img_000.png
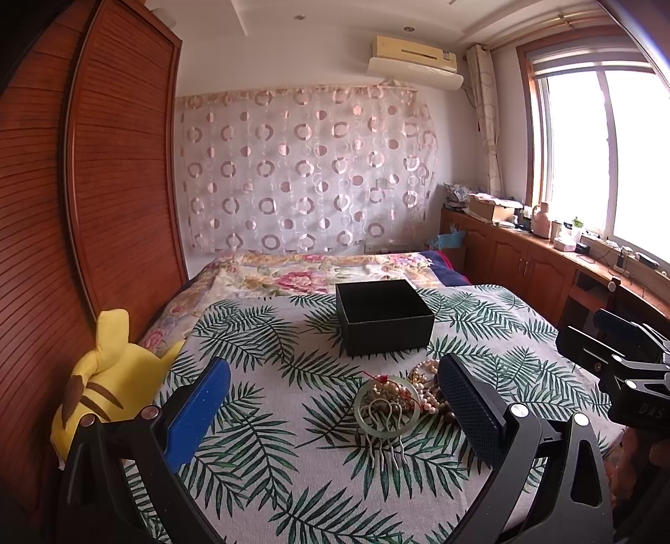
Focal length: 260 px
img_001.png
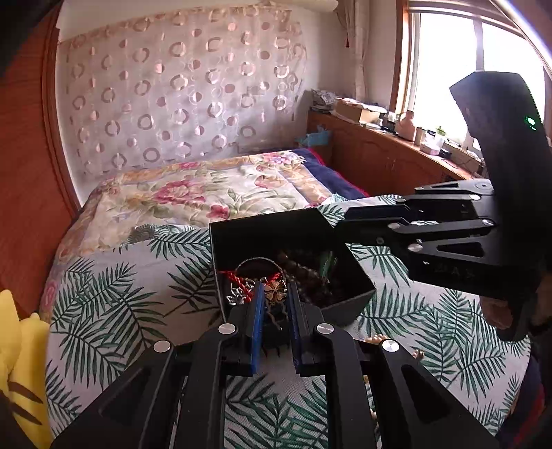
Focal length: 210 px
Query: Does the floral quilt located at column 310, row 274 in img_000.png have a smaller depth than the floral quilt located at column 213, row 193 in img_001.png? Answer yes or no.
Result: no
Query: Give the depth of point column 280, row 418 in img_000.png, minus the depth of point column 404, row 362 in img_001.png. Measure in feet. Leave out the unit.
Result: 0.7
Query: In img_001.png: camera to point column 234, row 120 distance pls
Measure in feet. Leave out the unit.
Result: 5.7
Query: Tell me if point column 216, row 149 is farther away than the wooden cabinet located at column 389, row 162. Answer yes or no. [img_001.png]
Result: yes
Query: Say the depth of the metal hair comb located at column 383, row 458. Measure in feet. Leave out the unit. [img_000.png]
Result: 0.7
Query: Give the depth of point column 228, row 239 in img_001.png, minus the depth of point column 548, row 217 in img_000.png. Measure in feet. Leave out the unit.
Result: -3.2
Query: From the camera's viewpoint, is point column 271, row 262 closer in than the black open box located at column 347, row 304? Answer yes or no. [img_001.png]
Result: no
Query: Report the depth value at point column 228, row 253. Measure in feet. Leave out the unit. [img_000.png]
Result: 7.1
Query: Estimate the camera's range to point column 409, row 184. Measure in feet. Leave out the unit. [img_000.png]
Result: 6.9
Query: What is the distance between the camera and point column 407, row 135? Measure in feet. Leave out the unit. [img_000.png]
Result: 6.3
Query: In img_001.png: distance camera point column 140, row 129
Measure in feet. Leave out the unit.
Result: 4.6
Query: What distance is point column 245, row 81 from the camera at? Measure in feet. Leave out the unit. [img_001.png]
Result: 5.0
